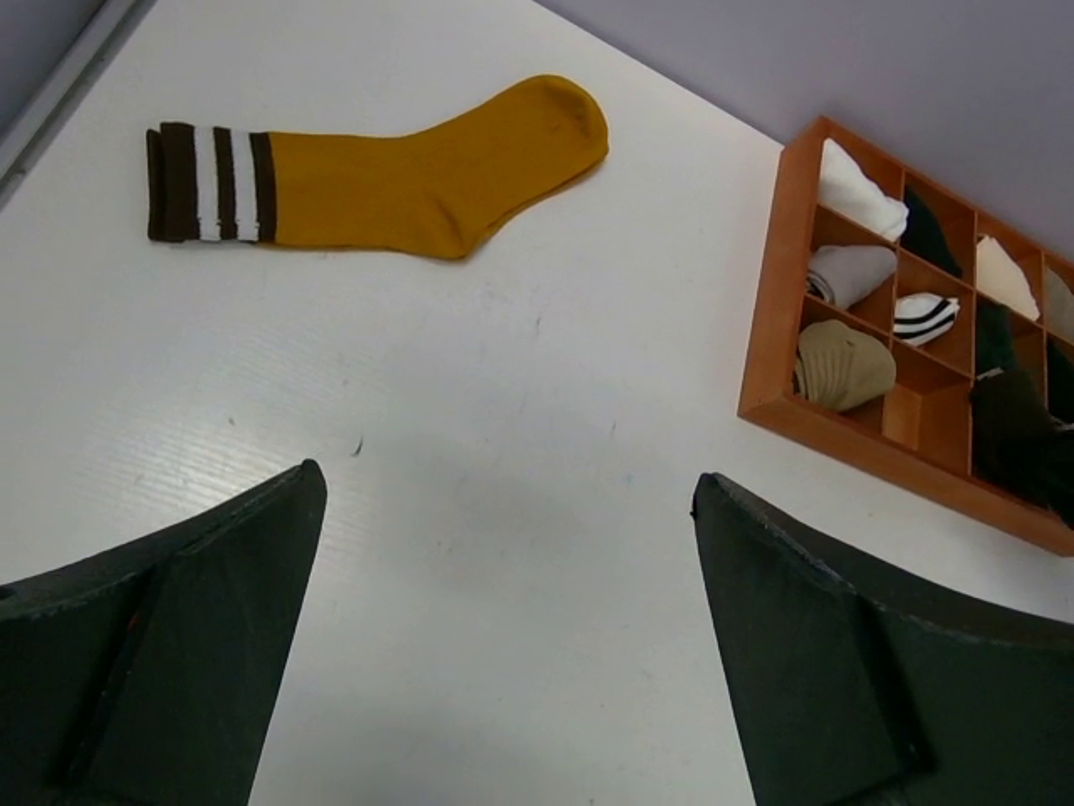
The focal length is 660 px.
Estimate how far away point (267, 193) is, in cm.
39.2
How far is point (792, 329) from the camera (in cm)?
45.7
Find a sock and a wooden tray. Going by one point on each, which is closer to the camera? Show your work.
Sock: at (430, 193), depth ~ 43.1 cm
Wooden tray: at (927, 403), depth ~ 53.8 cm
Depths: 43.1 < 53.8
Closer to the camera: sock
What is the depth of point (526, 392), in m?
0.425
